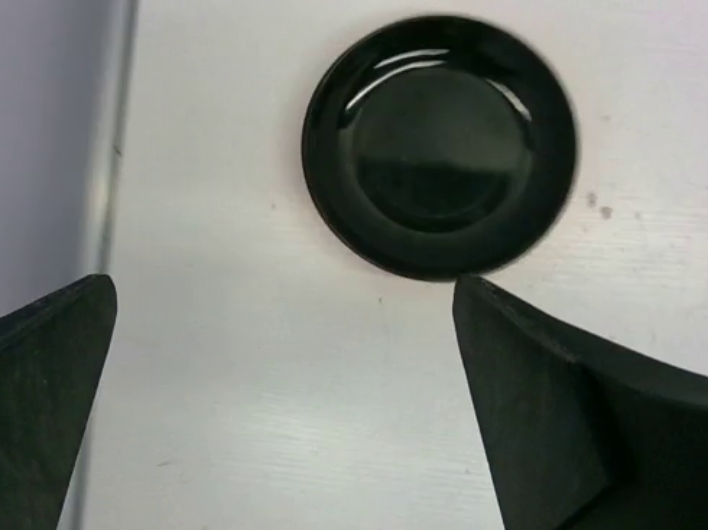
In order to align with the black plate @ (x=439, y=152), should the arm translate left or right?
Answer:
Right!
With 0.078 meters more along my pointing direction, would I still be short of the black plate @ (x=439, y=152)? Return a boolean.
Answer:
true
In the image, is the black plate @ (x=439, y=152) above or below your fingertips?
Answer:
Above
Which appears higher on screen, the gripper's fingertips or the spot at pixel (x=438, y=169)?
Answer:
The spot at pixel (x=438, y=169)
